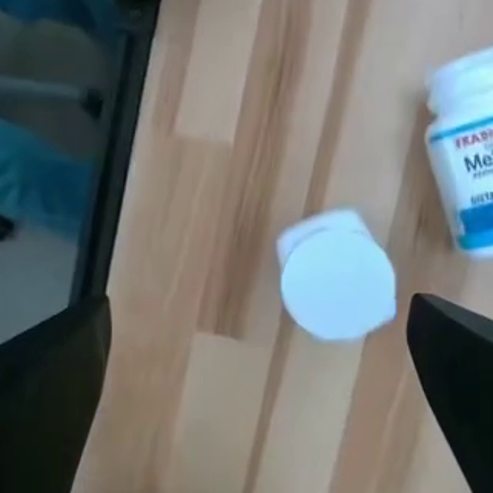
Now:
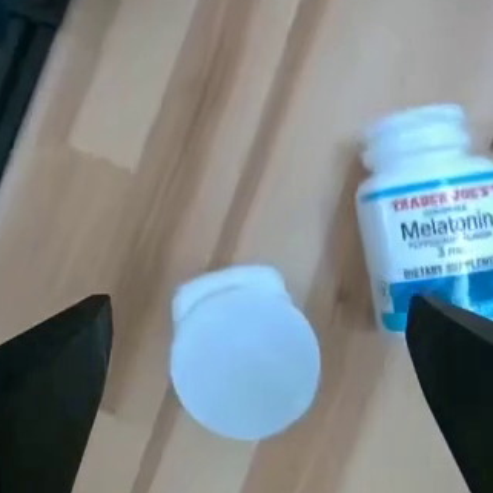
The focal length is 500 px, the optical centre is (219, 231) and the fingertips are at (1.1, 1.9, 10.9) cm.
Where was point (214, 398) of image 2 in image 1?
[318, 310]
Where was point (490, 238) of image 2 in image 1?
out of view
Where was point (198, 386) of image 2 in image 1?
[307, 304]
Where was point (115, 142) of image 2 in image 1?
[213, 123]
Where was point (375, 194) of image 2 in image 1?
[440, 135]
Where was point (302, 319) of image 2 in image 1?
[379, 247]
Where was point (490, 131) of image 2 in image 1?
out of view
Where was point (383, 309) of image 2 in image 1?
[457, 232]
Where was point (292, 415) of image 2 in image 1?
[382, 318]
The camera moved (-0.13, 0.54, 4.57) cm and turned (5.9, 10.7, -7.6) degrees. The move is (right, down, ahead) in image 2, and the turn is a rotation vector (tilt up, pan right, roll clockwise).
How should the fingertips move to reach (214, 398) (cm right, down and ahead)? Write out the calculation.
In image 1: (318, 310)
Lens distortion: small
Without the rotation = (318, 310) rotated by (-5.9, -10.7, 7.6) degrees = (210, 368)
Parallax in y = 368 - 398 = -30 px
Pixels from centre = 368 - 231 = 137 px
Depth = (focal length * move down - pixels from centre * move ahead) / parallax = (500 * 0.54 - 137 * 4.57) / (-30) = (270 - 626.09) / (-30) = -356.09 / (-30) = 11.9 cm
Right of the camera = (x - centre x) * depth / focal length = (214 - 219) * 11.9 / 500 = -0.1 cm
Down from the camera = (y - centre y) * depth / focal length = (398 - 231) * 11.9 / 500 = 4.0 cm
Offset = (right, down, depth) - fingertips = (-0.1, 4.0, 11.9) - (1.1, 1.9, 10.9) = (-1.2, 2.1, 1.0) cm
Between the fingers? no
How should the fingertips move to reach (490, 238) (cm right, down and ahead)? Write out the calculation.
In image 1: out of view, so can't triangulate
Depth by eye: about 17.3 cm
Right of the camera = (x - centre x) * depth / focal length = (490 - 219) * 17.3 / 500 = 9.4 cm
Down from the camera = (y - centre y) * depth / focal length = (238 - 231) * 17.3 / 500 = 0.2 cm
Offset = (right, down, depth) - fingertips = (9.4, 0.2, 17.3) - (1.1, 1.9, 10.9) = (8.3, -1.7, 6.4) cm
Between the fingers? no
